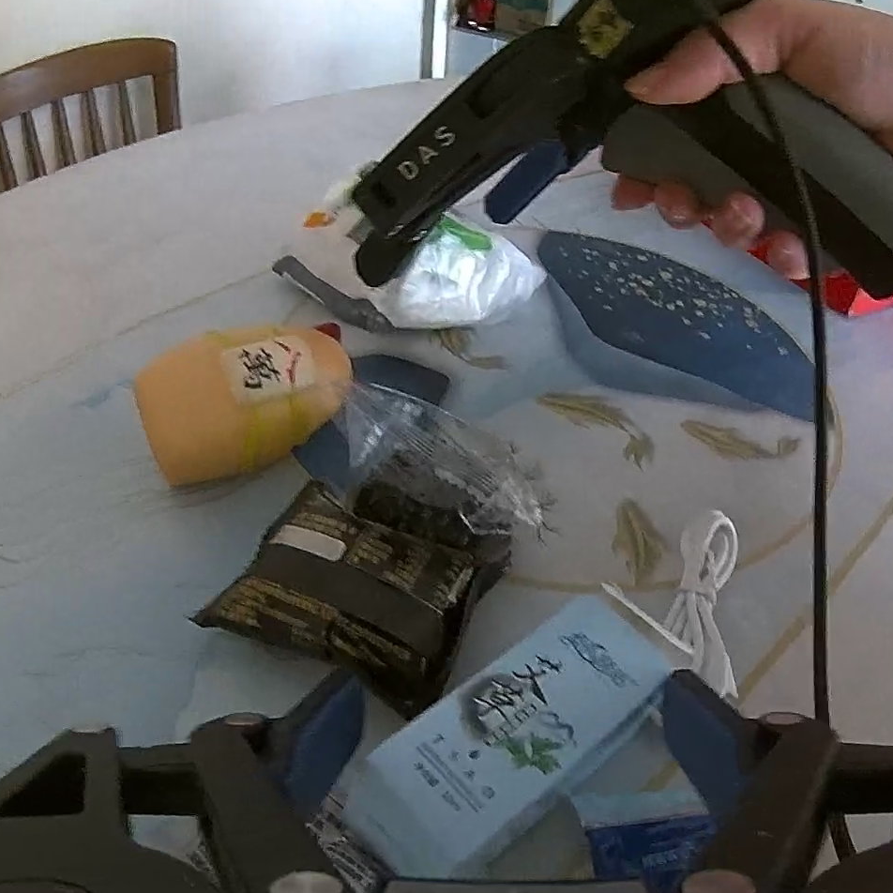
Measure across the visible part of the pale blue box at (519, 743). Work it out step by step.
True size ~ 3.2 cm
Edges: (466, 682), (564, 795)
Size in pixels = sqrt((564 - 466)**2 + (795 - 682)**2) = 150 px
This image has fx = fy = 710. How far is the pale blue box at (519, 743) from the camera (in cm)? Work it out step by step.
Depth = focal length * true size / size in pixels = 710 * 3.2 / 150 = 15.1 cm
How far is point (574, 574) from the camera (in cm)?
21.5
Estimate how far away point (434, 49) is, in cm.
264.9
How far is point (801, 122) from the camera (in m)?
0.165
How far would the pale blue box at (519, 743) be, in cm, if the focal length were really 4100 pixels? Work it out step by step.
Depth = focal length * true size / size in pixels = 4100 * 3.2 / 150 = 87.5 cm
